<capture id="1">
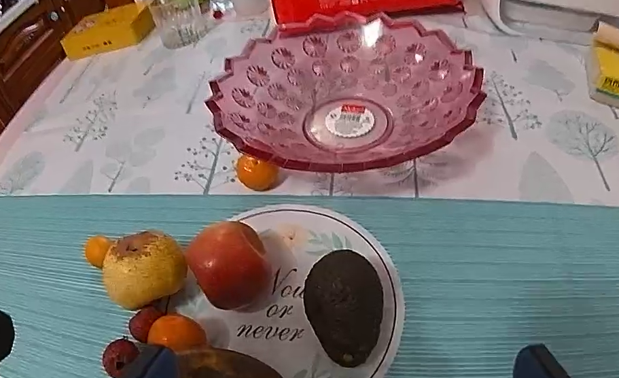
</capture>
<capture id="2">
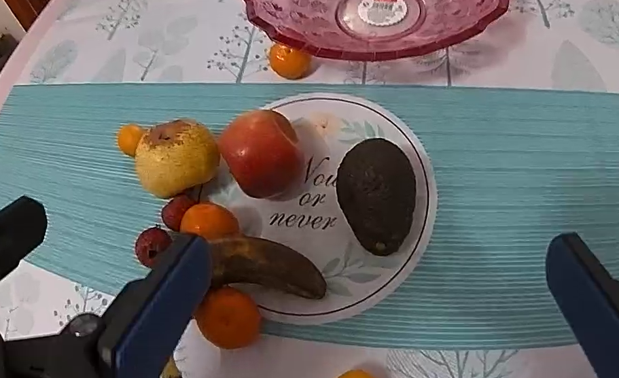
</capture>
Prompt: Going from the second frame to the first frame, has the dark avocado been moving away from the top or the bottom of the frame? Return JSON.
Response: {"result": "the top"}

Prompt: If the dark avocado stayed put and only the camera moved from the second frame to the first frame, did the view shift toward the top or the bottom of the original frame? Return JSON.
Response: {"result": "the top"}

